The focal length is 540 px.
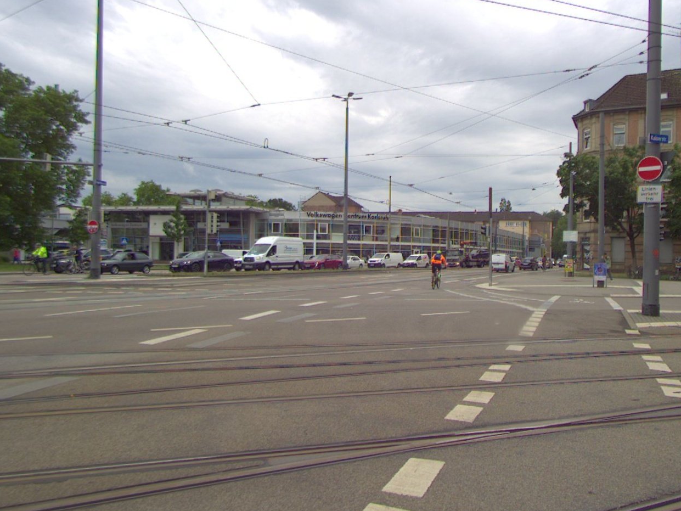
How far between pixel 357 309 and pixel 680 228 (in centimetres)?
4133

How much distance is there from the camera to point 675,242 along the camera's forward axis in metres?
48.7

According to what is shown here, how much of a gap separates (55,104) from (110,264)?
2755 centimetres

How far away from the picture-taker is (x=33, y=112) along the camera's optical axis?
171ft

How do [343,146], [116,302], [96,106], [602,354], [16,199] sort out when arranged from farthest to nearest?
[16,199]
[343,146]
[96,106]
[116,302]
[602,354]

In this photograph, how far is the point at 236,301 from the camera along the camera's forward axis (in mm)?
14396

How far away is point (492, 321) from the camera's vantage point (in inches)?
434

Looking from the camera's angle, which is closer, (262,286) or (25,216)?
(262,286)

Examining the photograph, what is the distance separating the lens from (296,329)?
9717 millimetres

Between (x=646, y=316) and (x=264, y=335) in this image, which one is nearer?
(x=264, y=335)

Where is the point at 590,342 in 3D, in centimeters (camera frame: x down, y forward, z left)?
(141, 894, -423)

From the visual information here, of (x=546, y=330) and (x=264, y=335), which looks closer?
(x=264, y=335)

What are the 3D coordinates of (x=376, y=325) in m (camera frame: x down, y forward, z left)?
(1.29, 10.42, -0.71)

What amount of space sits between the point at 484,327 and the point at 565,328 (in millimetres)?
1591

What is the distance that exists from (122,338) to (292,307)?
4745 millimetres

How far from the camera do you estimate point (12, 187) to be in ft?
191

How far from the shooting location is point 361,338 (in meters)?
9.06

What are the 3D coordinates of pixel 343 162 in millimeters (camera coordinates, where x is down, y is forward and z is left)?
(-7585, 45587, -281)

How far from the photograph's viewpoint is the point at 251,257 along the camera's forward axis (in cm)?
3969

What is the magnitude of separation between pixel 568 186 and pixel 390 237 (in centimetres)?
4128

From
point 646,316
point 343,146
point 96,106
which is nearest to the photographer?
point 646,316

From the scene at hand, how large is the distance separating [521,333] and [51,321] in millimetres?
8594

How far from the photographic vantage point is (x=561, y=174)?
44.1m
